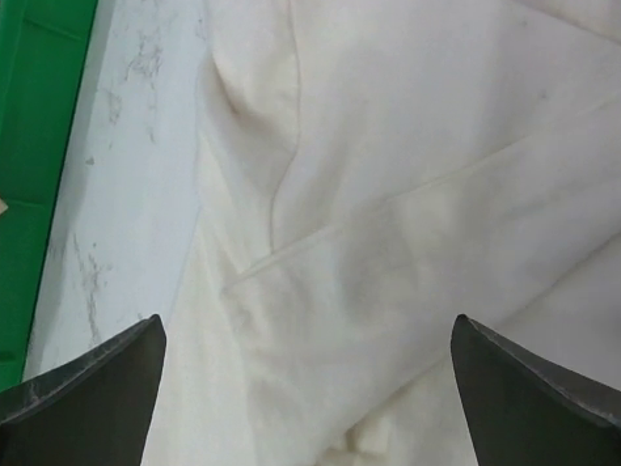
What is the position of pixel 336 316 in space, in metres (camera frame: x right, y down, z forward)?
(0.011, 0.036, 0.218)

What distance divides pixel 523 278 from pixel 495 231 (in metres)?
0.019

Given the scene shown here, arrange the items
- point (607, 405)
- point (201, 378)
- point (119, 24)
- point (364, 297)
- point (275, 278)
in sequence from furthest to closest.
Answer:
point (119, 24), point (201, 378), point (275, 278), point (364, 297), point (607, 405)

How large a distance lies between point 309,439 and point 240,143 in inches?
5.91

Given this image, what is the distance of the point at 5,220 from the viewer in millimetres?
362

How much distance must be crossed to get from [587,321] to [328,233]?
108mm

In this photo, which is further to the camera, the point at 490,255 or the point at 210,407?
the point at 210,407

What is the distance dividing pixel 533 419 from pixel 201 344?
0.673 ft

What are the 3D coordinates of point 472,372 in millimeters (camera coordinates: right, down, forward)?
(43, 37, 132)

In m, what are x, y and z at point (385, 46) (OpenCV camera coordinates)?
(0.032, -0.078, 0.218)

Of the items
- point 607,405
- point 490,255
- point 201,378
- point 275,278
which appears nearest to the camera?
point 607,405

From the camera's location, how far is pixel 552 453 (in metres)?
0.087

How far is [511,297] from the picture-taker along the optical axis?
173mm

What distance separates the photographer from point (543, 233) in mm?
169

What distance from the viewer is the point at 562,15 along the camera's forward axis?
0.570 feet

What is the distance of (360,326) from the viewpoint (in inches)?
8.25

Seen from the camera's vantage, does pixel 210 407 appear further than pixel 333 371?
Yes

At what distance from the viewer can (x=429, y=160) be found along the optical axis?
19.9 cm

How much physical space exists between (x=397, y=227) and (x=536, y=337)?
2.60 inches

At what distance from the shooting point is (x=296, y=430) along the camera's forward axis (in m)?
0.225

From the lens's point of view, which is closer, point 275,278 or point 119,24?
point 275,278

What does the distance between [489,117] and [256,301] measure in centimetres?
13.4

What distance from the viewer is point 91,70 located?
382 mm
